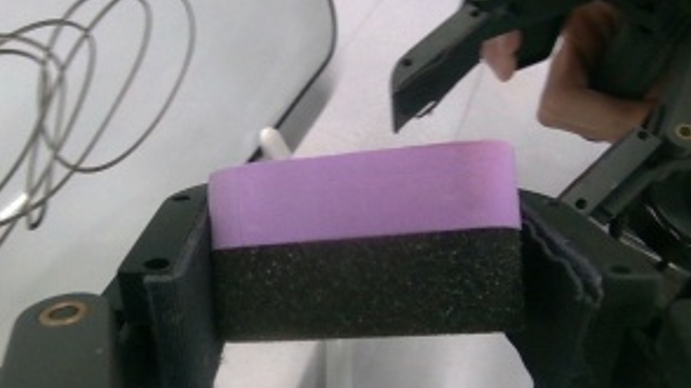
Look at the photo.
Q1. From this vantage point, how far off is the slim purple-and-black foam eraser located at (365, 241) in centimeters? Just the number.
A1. 9.2

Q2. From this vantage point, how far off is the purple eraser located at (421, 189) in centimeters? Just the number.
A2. 9.1

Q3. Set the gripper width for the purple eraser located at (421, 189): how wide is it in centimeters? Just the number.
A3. 1.5

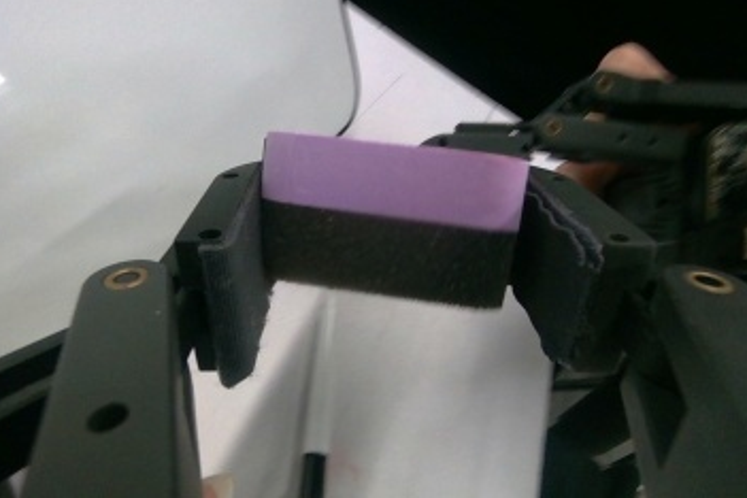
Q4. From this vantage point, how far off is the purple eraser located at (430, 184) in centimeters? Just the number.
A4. 9.8

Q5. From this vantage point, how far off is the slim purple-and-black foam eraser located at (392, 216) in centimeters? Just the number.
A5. 9.9

